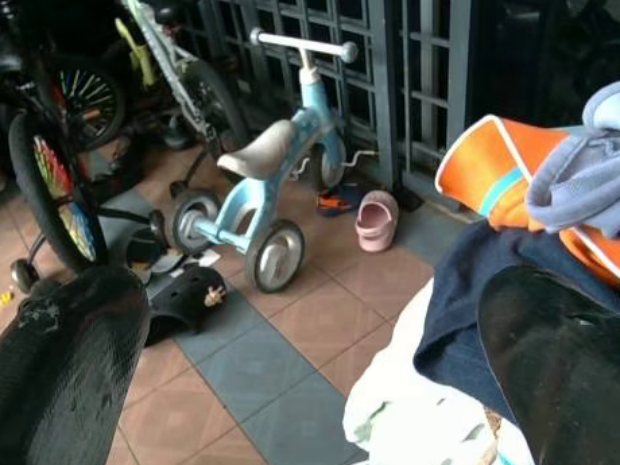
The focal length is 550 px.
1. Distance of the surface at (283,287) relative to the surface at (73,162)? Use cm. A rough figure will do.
~64 centimetres
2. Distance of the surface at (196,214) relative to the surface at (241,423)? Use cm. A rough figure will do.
~57 centimetres
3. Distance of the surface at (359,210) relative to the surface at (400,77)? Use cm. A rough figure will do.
~33 centimetres
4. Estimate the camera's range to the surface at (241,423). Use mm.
~1033 millimetres
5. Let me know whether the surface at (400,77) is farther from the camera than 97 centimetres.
yes
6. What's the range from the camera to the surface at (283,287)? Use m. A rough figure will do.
~1.29 metres
